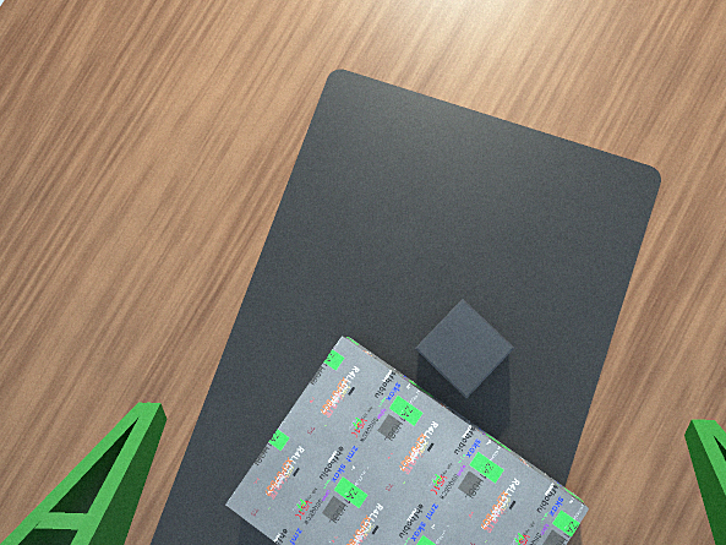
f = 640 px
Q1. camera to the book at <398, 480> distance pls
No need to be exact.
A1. Approximately 38 cm

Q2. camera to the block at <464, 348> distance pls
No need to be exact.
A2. Approximately 37 cm

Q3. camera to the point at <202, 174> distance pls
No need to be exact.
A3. Approximately 46 cm

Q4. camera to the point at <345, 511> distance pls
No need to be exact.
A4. Approximately 38 cm

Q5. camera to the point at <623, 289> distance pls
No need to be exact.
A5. Approximately 40 cm

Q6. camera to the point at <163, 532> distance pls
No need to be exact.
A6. Approximately 43 cm

